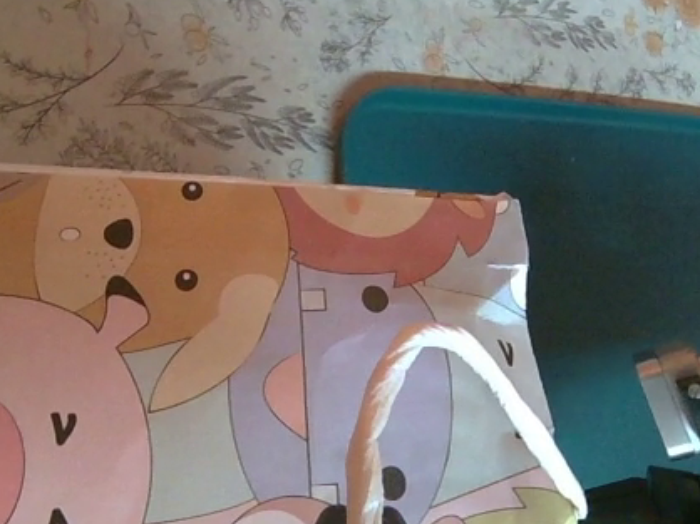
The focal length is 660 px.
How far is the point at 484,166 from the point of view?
0.390 m

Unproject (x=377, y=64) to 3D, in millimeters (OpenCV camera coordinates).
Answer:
(15, -107, 364)

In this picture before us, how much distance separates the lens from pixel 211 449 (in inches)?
5.72

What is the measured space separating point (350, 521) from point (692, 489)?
23.8 cm

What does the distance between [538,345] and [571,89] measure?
17.0 cm

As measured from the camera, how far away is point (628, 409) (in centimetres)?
43.5

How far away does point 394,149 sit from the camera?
361mm

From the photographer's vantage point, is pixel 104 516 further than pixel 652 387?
No

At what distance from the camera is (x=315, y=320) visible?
16.9 cm

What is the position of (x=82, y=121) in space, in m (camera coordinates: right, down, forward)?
(-0.116, -0.061, 0.288)

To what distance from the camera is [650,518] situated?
244mm

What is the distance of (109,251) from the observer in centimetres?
16.0

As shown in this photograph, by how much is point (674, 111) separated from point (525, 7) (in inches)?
5.92

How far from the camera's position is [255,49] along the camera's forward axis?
0.330m

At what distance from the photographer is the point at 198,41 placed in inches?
12.44

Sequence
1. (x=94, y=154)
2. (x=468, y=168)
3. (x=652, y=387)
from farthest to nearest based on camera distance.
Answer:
(x=468, y=168)
(x=94, y=154)
(x=652, y=387)

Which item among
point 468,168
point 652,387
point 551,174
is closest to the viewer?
point 652,387

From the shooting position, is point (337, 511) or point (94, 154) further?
point (94, 154)

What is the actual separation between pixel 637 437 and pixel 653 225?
0.485ft

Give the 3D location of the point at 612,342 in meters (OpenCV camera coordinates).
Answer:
(0.174, 0.053, 0.431)

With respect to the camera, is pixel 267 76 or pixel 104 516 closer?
pixel 104 516

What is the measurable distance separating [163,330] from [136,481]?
0.115 ft

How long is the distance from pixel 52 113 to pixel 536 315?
0.286 m
